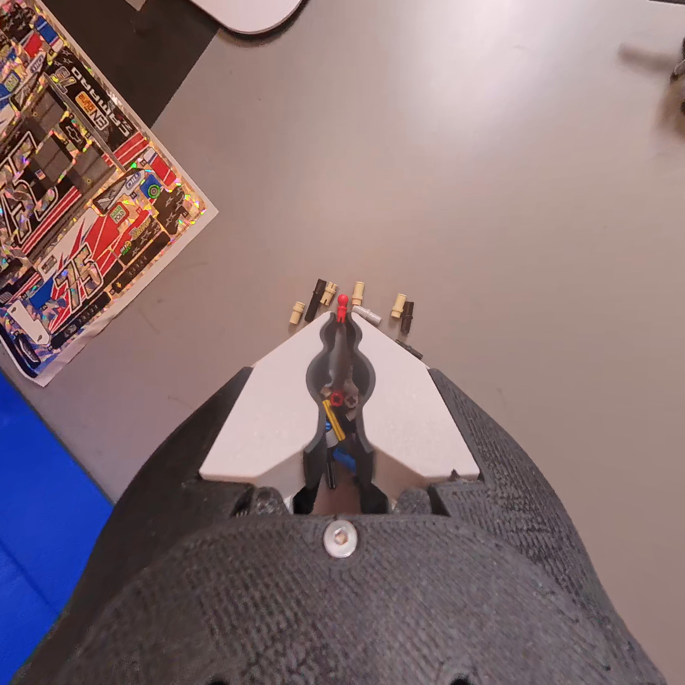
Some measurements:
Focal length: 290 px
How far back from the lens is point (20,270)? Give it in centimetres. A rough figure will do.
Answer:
About 19 cm from the camera.
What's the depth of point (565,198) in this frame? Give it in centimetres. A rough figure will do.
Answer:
Its depth is about 14 cm.
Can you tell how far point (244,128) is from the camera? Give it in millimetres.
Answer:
That's 160 mm.
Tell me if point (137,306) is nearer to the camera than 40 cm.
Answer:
Yes.
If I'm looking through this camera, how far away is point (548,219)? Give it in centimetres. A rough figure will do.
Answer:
14 cm.
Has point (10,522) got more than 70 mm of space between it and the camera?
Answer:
Yes.
